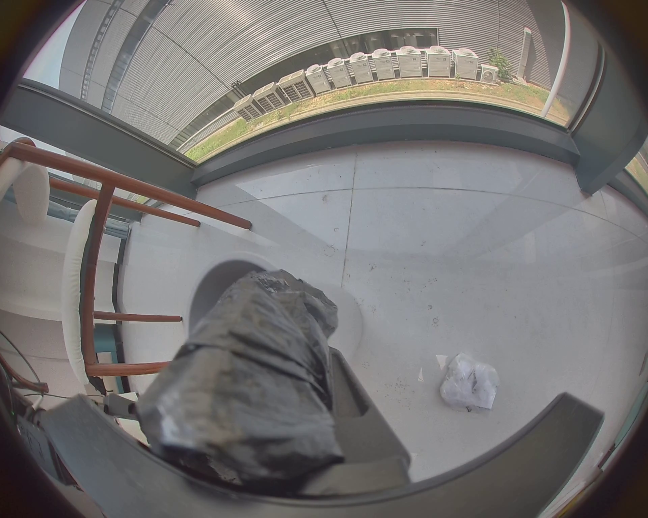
> Tell me the distance from the camera to the point at (202, 244). No need to be exact. Don't use digits.
sixty-one centimetres
> What's the camera-distance offset of the point at (198, 177) beyond the point at (345, 294)? No need to be exact. Don't use digits.
twenty-eight centimetres
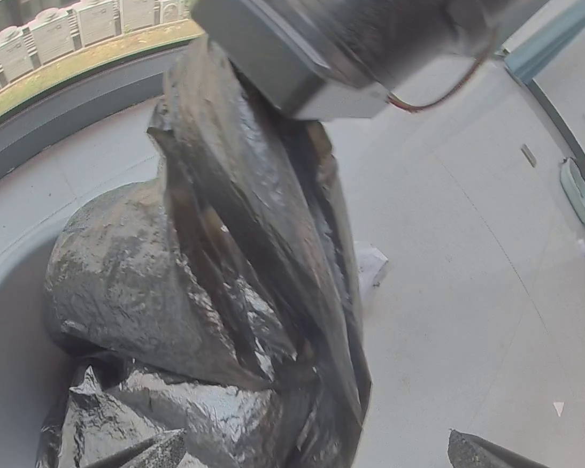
> Tell me the distance from the camera to the point at (520, 87). No need to be exact. Don't use digits.
one hundred seventy-seven centimetres
> What's the camera-distance offset of the point at (437, 227) beyond the point at (116, 133)? No need to be exact. Don't use digits.
fifteen centimetres
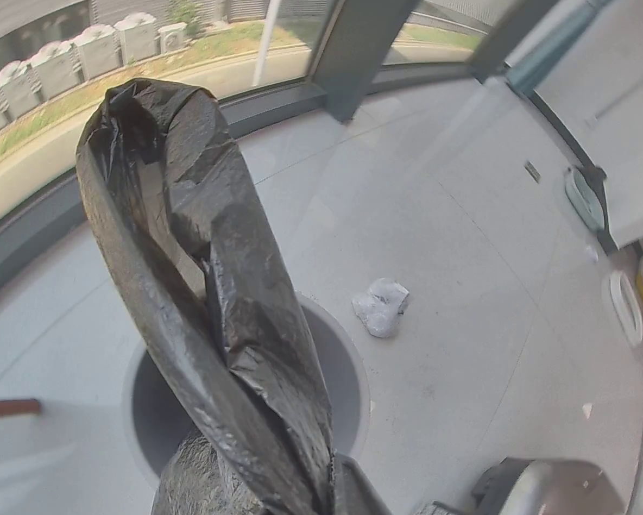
> Tell me the distance from the camera to the point at (572, 345). No need to be exact. Don't use digits.
eighty centimetres
> What's the camera-distance offset of the point at (504, 177) beyond the point at (430, 206)? No need to be exact. Don't use digits.
twenty-nine centimetres
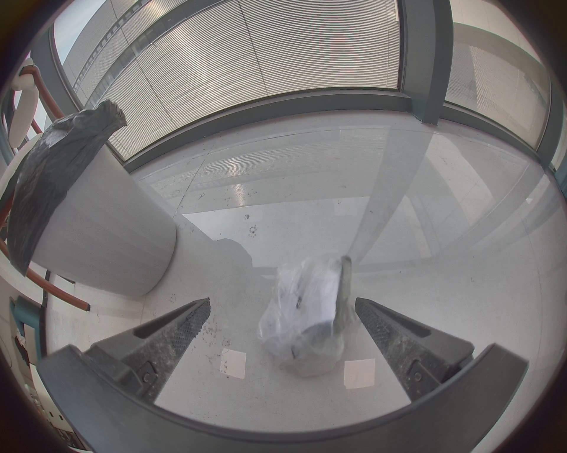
> Tell me the distance from the camera to the point at (389, 130). No need to be exact. Don't use digits.
twenty-eight centimetres
> What's the camera-distance offset of the point at (288, 159) beyond the point at (225, 259)? No need to be exact. Don't use digits.
eight centimetres
